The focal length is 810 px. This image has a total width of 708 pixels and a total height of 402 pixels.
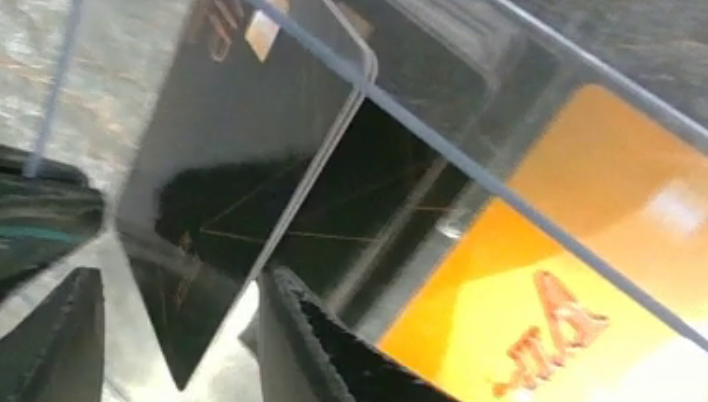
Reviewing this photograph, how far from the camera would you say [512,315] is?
0.181 m

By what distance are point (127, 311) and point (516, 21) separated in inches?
6.07

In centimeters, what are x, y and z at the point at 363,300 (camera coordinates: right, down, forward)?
(0.1, 2.2, 18.6)

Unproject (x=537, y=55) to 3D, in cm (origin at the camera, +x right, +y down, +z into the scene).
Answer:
(3.4, -2.8, 16.3)

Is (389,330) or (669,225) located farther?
(389,330)

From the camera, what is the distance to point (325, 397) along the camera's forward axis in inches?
3.44

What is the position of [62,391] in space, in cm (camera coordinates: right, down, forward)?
(-3.6, 2.4, 9.5)

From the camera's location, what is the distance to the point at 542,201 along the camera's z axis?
0.170 m

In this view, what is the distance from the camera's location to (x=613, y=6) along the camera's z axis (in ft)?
0.510

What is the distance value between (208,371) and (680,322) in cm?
13.5

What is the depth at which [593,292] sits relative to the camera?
0.171 metres

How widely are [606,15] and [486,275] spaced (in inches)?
2.26

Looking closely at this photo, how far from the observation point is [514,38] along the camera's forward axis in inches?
6.47

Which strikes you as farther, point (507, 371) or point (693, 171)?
point (507, 371)

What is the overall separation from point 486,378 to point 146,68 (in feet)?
0.386

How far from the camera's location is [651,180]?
160 mm

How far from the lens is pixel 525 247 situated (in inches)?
6.89

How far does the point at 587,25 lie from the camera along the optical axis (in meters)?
0.159

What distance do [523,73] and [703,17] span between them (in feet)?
0.101

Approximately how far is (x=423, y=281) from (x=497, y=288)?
0.016 meters
